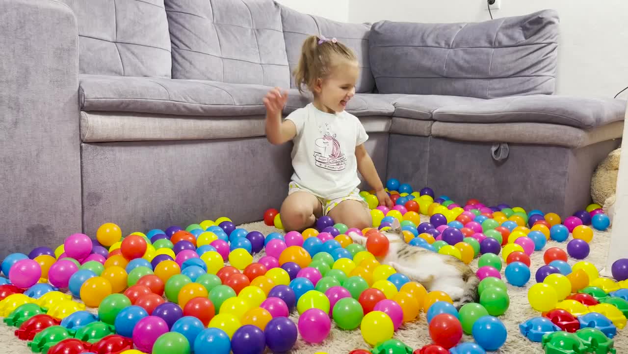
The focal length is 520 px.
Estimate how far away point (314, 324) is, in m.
1.199
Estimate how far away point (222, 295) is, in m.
1.337
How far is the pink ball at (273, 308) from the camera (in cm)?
126.4
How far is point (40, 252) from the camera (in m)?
1.609
